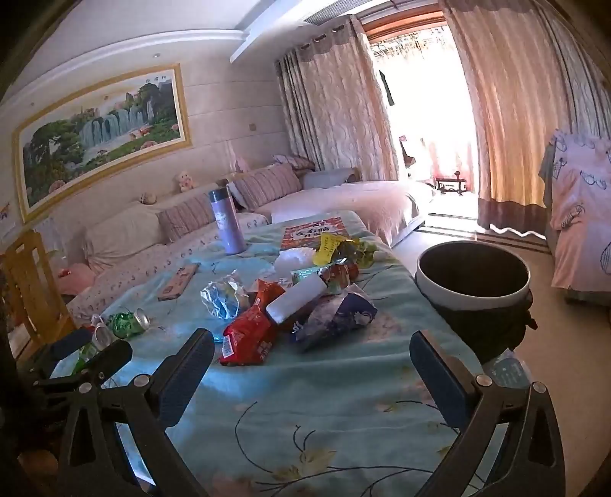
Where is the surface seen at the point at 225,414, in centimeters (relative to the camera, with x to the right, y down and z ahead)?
(-8.8, 15.8, 19.8)

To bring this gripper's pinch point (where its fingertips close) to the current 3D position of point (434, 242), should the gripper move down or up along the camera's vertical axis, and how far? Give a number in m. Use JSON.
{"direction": "up", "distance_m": 0.175}

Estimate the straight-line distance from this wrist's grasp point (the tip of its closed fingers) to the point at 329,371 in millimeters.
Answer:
139

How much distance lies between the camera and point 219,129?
209.7cm

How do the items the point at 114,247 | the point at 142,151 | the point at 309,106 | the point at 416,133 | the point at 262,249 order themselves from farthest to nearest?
the point at 416,133, the point at 309,106, the point at 142,151, the point at 114,247, the point at 262,249

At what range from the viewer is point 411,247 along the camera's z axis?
1494 millimetres

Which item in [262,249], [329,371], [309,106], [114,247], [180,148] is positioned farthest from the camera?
[309,106]

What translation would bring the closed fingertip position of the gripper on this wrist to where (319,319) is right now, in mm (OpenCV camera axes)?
(9, 31, 144)

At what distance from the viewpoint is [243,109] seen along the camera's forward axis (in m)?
2.199

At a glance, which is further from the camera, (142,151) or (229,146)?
(229,146)

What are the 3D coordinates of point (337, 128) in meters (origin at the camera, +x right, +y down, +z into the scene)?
(0.279, -1.361, 2.105)

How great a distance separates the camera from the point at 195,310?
36.5 cm

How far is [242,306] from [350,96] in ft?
7.467

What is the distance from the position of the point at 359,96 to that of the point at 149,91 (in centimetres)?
202.9

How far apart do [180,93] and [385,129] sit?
204.2 cm

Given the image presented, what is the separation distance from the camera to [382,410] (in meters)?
0.186

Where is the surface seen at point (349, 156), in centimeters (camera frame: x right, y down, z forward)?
(39.6, -106.5, 218.1)

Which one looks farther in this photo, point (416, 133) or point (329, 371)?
point (416, 133)

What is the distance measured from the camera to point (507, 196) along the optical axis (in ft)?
4.211

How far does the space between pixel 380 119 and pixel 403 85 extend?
126.3 centimetres

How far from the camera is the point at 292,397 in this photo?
21.5 cm

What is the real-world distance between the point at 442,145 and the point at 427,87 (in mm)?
800

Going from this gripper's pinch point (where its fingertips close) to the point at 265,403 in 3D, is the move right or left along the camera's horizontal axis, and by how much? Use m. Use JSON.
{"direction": "left", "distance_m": 0.048}

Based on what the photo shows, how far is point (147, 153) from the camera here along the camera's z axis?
5.361ft

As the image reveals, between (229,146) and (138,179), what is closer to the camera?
(138,179)

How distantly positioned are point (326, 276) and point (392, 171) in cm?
199.0

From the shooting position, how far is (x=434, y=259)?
1.276ft
